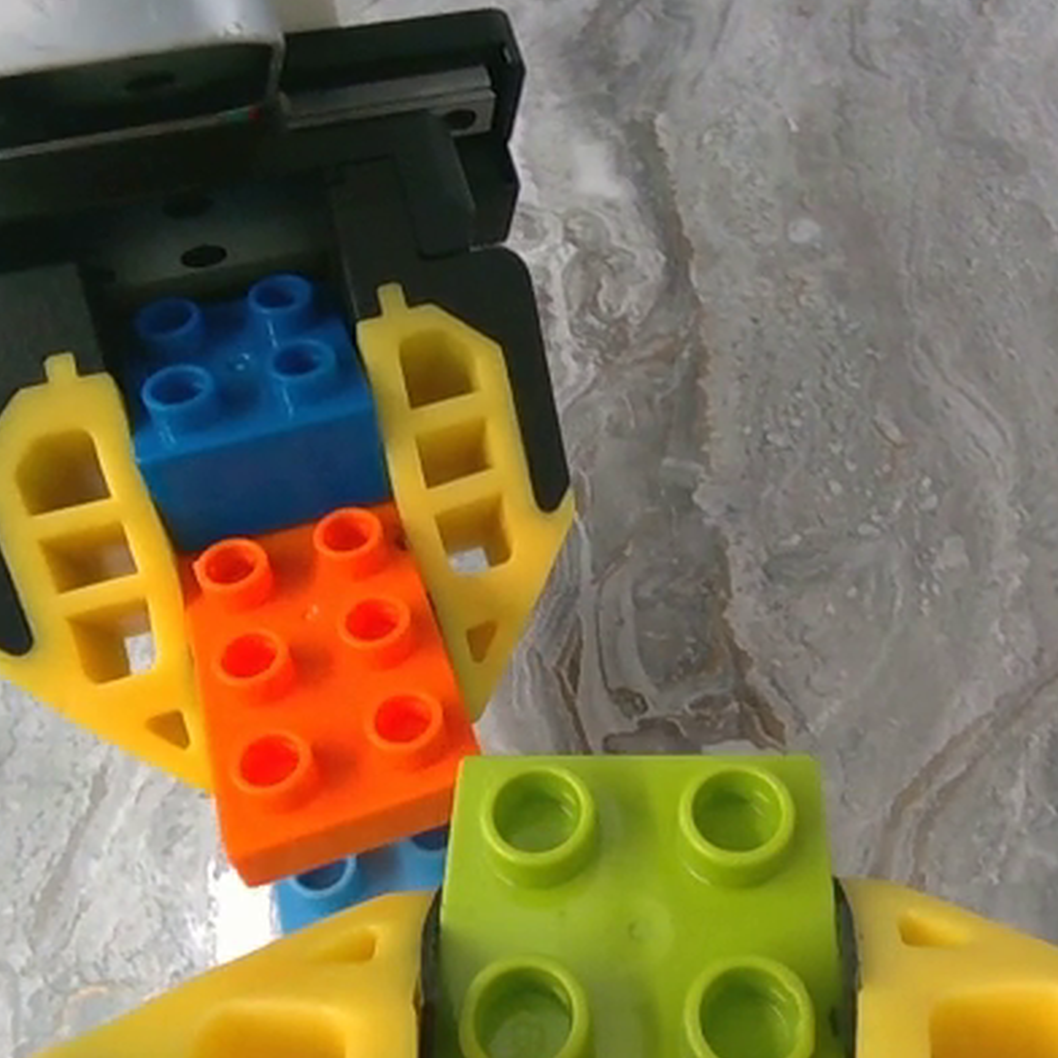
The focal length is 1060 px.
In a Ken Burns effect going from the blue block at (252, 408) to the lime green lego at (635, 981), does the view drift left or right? Right
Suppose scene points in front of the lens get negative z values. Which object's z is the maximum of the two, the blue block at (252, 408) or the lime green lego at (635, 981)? The lime green lego
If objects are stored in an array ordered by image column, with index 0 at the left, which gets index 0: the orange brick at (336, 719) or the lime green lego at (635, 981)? The orange brick
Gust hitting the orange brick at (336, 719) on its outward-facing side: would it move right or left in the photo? Right
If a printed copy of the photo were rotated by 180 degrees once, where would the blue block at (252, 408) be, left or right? Right
